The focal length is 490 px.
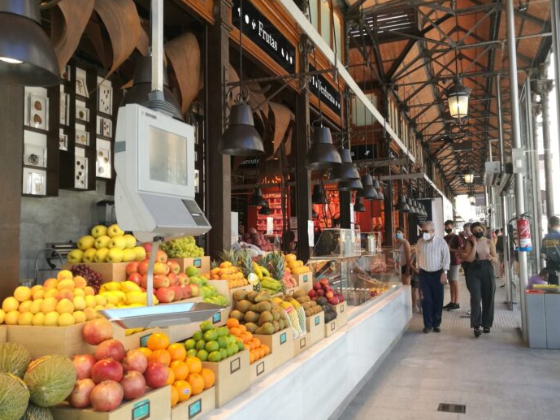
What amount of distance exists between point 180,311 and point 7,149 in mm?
1484

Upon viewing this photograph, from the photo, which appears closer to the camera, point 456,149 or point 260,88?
point 260,88

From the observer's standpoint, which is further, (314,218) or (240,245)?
(314,218)

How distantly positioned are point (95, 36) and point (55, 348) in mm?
3457

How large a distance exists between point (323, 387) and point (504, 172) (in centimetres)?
646

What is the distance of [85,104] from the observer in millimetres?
5670

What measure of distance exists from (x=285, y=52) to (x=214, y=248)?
330 centimetres

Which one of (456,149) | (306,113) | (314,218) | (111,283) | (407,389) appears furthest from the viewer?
(456,149)

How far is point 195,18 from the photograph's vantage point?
502 cm

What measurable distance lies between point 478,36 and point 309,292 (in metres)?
10.5

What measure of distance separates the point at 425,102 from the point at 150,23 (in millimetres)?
17533

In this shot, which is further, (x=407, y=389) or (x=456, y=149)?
(x=456, y=149)

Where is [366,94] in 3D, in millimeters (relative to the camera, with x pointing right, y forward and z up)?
(2422, 13487, 3213)

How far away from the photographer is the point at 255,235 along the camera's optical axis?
8117mm

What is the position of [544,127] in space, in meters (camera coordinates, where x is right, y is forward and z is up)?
(4.21, 7.63, 1.32)

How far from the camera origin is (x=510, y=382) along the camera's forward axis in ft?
16.8

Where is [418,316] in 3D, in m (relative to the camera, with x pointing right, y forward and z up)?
(2.71, 9.55, -2.09)

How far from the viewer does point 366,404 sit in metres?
4.52

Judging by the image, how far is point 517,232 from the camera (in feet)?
23.6

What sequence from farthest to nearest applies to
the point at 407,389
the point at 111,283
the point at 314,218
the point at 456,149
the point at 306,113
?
the point at 456,149 → the point at 314,218 → the point at 306,113 → the point at 407,389 → the point at 111,283

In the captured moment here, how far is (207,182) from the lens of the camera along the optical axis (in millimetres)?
5243

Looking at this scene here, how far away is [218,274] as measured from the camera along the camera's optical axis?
12.7 ft

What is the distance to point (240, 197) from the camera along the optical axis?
17.4 m
